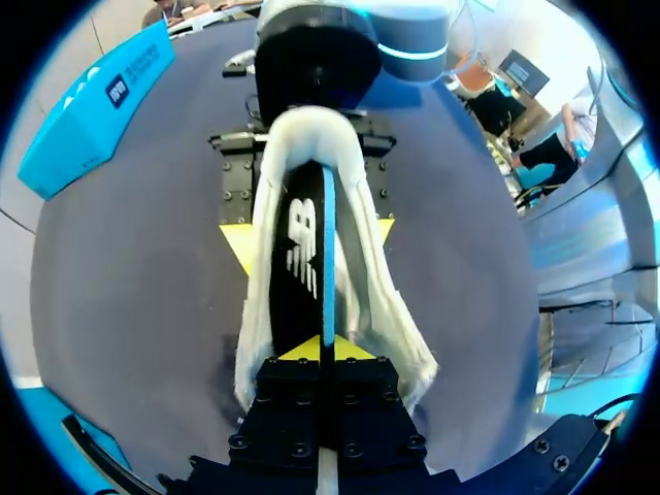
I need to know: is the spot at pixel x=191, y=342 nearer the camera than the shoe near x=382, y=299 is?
no

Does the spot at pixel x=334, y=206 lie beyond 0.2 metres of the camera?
no

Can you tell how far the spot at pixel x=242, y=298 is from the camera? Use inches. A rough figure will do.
approximately 7 inches

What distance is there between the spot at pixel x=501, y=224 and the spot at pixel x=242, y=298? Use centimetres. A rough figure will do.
approximately 34 centimetres

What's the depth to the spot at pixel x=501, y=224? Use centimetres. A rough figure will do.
approximately 24 centimetres

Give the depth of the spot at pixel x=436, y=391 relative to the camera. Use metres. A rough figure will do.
approximately 0.17 metres

